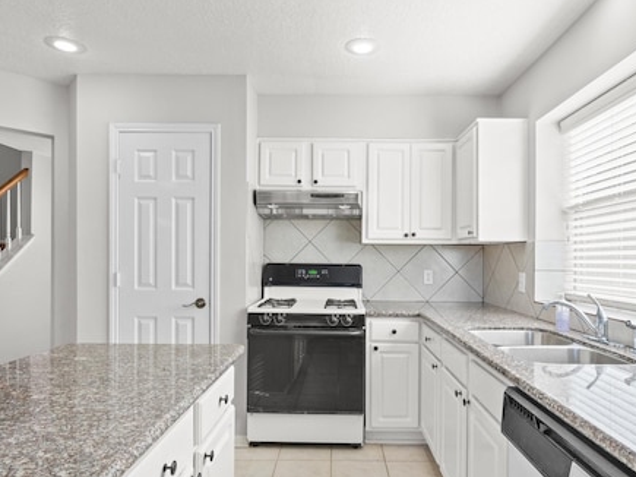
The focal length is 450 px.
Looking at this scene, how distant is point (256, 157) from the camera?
3.26 m

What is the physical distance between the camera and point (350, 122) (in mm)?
3319

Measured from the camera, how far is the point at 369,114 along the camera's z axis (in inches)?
130

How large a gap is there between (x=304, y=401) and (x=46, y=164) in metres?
3.94

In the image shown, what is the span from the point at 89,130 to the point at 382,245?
2.18m

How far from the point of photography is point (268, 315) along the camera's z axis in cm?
286

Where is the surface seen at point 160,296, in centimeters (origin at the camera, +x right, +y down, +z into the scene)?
(-105, 39, 303)

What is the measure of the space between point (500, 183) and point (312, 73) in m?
1.39

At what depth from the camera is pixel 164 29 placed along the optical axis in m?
2.47

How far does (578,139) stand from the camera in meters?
2.46

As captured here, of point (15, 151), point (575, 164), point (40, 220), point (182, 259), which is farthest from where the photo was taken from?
point (15, 151)

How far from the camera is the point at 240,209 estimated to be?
3006mm

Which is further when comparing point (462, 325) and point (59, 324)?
point (59, 324)

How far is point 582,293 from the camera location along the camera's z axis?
94.4 inches

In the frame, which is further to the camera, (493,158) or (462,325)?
(493,158)

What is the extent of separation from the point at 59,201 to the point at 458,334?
9.17ft

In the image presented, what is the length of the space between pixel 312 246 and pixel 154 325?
1.25 m

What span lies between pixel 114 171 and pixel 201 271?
0.87 m

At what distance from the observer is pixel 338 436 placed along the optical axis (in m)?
2.84

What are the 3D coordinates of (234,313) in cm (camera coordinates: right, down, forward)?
(-55, 50, 299)

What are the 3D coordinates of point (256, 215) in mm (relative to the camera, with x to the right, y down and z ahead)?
(-440, -161, 3297)

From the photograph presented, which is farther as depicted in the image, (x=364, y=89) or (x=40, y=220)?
(x=40, y=220)

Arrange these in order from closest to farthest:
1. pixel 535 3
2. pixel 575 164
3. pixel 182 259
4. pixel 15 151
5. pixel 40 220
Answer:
pixel 535 3
pixel 575 164
pixel 182 259
pixel 40 220
pixel 15 151
